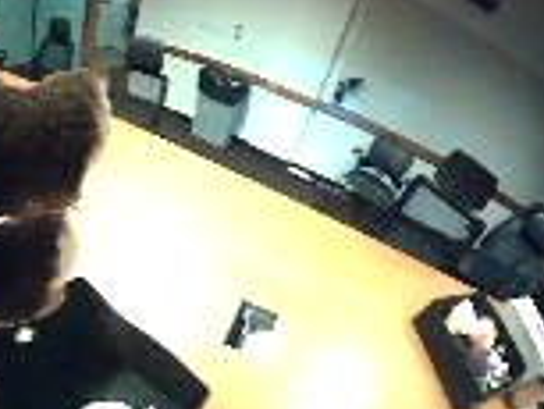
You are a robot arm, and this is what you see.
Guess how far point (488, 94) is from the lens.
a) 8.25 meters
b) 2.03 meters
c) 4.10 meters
b
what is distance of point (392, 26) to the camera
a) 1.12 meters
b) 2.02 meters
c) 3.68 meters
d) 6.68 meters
b
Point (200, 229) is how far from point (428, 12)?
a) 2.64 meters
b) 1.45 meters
a
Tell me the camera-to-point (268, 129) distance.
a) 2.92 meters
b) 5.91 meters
a
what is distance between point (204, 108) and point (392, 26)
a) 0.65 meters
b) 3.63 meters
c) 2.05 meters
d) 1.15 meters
c
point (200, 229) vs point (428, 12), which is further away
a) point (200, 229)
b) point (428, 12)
b
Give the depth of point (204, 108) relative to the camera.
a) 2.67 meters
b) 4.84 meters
a
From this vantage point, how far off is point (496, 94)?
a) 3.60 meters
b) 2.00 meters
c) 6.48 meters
b
